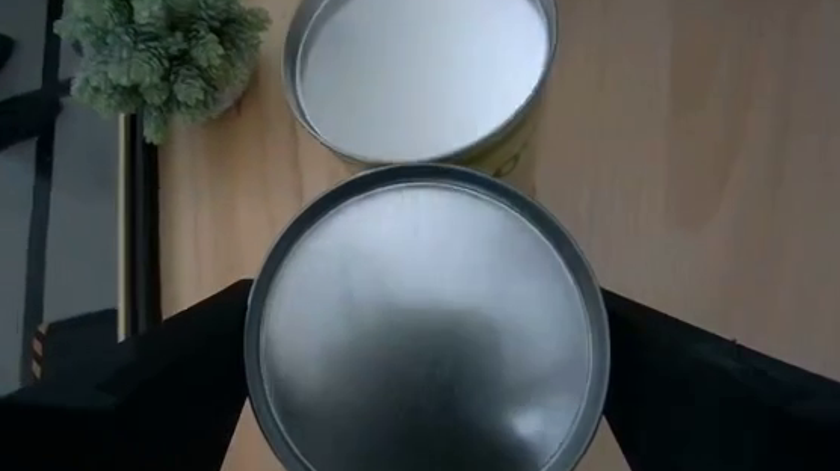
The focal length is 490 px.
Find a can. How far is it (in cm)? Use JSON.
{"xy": [426, 341], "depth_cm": 8.4}
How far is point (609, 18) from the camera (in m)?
0.21
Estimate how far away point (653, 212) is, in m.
0.18
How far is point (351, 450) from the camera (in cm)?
8.0
